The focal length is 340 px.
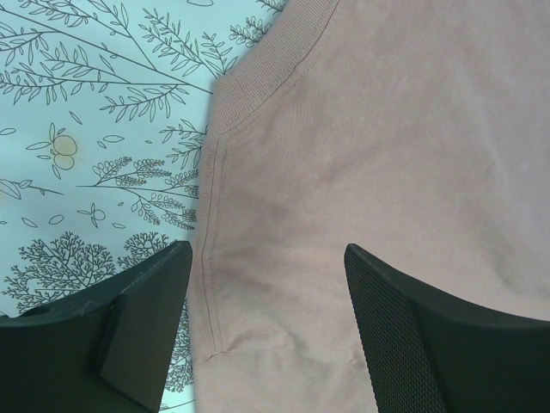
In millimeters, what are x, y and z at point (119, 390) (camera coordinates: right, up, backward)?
(-36, -44, -82)

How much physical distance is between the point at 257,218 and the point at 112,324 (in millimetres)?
119

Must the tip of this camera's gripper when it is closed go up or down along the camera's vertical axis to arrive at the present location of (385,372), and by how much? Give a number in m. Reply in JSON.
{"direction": "down", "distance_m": 0.029}

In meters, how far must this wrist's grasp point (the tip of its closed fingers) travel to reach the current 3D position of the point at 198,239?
0.052

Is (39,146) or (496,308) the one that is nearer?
(39,146)

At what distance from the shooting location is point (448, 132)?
20.3cm

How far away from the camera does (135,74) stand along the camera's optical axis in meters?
0.156

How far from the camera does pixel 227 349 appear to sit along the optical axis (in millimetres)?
211

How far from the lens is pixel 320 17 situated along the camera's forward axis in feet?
0.550

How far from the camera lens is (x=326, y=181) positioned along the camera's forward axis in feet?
0.636

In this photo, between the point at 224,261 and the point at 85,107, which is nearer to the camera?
the point at 85,107

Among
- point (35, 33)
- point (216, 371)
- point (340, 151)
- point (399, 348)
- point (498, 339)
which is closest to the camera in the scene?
point (498, 339)

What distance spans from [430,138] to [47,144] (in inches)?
8.11

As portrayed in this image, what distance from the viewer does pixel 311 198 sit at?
19.5 cm

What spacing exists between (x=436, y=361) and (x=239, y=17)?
16.0 centimetres

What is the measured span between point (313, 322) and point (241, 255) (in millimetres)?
70

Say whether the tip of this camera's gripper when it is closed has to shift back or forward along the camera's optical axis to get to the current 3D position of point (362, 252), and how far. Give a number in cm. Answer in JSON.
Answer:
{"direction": "back", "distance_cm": 2.2}

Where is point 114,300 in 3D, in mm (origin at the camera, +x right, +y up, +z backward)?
(-38, -22, -82)

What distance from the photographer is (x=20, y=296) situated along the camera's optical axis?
17.3 cm

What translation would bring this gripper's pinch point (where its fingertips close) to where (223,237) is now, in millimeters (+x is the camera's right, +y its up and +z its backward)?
(-23, 2, -40)

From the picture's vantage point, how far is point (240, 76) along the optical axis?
0.167 metres

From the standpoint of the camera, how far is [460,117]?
0.202m

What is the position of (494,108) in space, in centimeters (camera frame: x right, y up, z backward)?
(14.0, 6.2, -20.6)

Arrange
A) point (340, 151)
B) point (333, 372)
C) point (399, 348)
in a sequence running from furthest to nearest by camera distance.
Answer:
point (333, 372), point (340, 151), point (399, 348)

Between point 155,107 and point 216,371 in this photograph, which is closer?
point 155,107

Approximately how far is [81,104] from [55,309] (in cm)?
11.3

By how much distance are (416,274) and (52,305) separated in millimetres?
214
